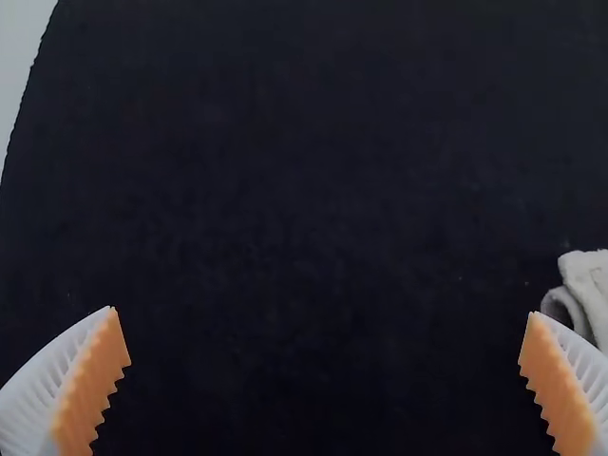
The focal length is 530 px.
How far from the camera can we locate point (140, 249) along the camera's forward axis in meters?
0.220

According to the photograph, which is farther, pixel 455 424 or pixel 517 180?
pixel 517 180

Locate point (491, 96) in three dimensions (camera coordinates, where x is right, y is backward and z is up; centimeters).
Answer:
(9.8, -28.9, 8.4)

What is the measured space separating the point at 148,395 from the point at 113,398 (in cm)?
1.6

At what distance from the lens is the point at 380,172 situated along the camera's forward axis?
9.90 inches

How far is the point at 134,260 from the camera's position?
21.7 cm

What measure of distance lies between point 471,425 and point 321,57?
21.7cm

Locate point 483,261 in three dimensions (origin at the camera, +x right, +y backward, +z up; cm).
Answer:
(7.1, -23.0, -1.1)

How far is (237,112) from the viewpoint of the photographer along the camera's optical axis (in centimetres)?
26.5

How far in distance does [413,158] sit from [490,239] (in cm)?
5.7

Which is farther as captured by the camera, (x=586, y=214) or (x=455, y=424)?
(x=586, y=214)

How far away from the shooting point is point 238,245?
0.225 meters

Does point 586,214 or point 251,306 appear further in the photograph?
point 586,214

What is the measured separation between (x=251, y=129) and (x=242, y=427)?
0.483ft

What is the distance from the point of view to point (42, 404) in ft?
0.275

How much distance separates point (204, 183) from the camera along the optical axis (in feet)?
0.789

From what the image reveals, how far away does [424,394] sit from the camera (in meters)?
0.197
